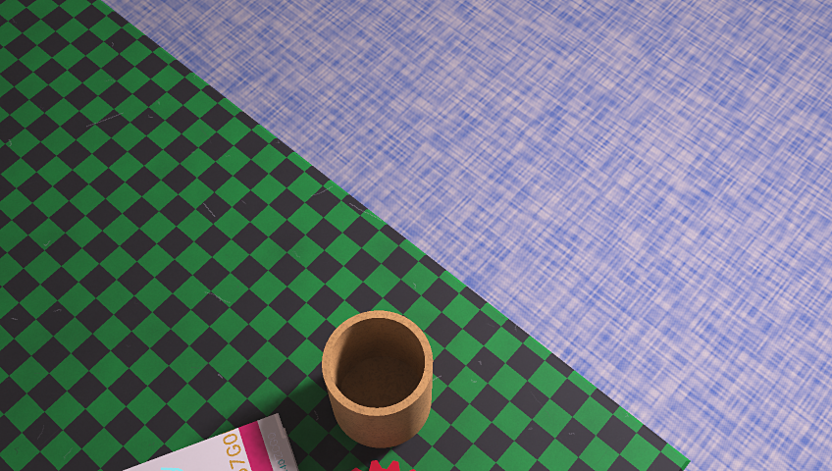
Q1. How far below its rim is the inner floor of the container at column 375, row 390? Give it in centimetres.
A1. 5.5

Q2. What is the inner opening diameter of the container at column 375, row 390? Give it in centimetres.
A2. 4.7

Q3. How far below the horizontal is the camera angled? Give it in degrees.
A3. 63

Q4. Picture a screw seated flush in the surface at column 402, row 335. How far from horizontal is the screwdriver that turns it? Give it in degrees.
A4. 0

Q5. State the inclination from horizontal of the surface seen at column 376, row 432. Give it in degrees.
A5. 90

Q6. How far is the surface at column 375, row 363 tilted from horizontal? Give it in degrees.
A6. 1

